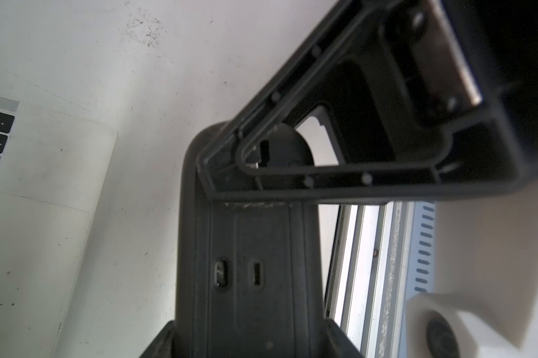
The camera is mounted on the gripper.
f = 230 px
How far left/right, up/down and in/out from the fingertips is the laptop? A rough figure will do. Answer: 22 cm to the left, 2 cm up, 15 cm forward
